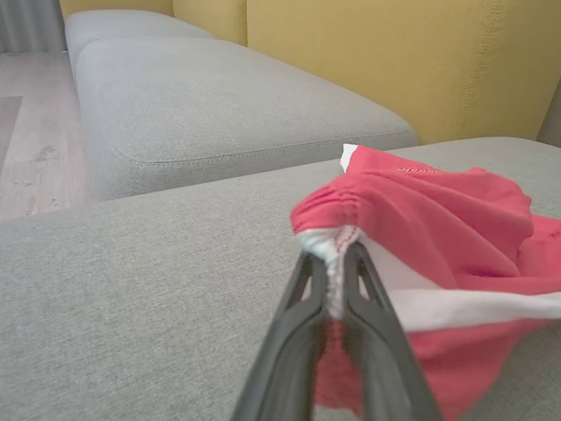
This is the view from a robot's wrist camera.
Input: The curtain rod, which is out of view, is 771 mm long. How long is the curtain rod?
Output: The curtain rod is 771 mm long.
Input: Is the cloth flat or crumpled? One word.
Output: Crumpled
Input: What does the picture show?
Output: A gripper is holding a piece of red and white fabric above a grey cushioned seat.
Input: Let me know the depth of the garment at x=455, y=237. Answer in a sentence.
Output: Relative to the camera, the garment at x=455, y=237 sits at a depth of 0.139 meters.
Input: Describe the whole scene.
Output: A gripper reaches in from the bottom of the view and pinches a bunched red and white cloth over a grey upholstered seat. More grey seating with yellow backrests stretches behind it. A pale wood-look floor is visible on the left.
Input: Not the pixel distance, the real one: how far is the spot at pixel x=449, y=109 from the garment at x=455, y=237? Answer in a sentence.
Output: The vector from the spot at pixel x=449, y=109 to the garment at x=455, y=237 has a length of 0.660 meters.
